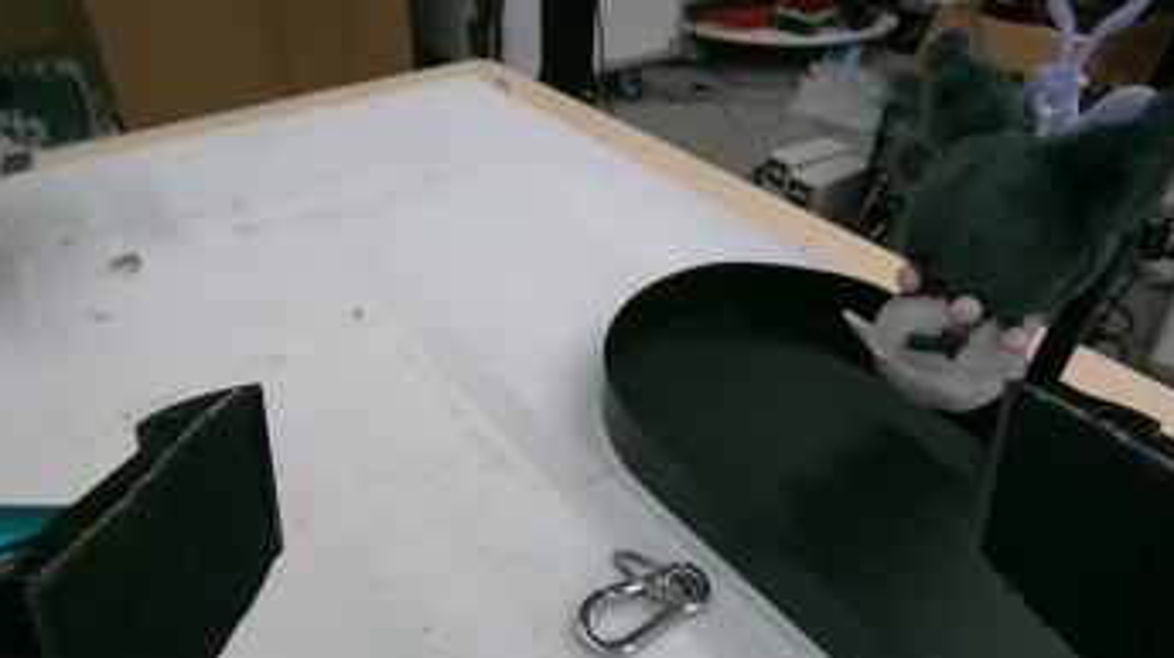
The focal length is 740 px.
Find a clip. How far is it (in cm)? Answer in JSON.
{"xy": [674, 581], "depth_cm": 25.7}
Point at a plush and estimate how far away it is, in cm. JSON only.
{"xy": [1035, 192], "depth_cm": 22.7}
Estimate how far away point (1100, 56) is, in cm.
191.8
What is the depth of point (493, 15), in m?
1.356
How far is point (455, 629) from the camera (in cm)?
24.9
